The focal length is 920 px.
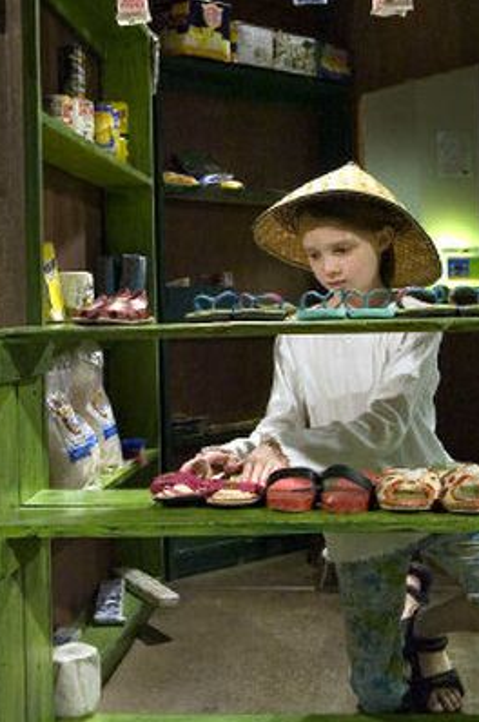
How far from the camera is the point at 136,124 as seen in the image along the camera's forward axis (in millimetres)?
3322

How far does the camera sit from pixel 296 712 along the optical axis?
2576 millimetres

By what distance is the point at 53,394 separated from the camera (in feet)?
7.99

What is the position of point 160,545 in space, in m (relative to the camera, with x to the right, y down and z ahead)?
(-0.30, 0.70, 3.56)

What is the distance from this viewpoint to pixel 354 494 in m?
1.77

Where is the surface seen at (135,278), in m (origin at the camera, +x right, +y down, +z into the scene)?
(-0.36, -0.29, 3.22)

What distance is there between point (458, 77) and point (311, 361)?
2100 mm

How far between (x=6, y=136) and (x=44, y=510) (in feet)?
2.70

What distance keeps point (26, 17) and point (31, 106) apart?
0.20 metres

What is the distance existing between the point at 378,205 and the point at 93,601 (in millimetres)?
1738

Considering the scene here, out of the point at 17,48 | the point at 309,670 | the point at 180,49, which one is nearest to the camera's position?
the point at 17,48

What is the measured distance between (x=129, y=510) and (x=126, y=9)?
3.59 ft

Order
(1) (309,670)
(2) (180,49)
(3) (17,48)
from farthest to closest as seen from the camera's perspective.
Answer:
(2) (180,49) → (1) (309,670) → (3) (17,48)

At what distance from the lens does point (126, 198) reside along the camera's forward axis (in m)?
3.38

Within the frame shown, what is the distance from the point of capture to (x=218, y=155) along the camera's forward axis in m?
4.15

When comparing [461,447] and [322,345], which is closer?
[322,345]

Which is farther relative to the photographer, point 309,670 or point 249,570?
point 249,570

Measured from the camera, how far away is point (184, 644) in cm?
314

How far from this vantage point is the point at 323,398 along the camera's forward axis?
216cm

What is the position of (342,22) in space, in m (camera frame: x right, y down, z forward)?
(0.48, -1.58, 4.24)

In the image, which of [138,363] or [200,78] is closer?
[138,363]

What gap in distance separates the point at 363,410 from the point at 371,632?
512 millimetres

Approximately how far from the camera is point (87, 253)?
3.20 metres
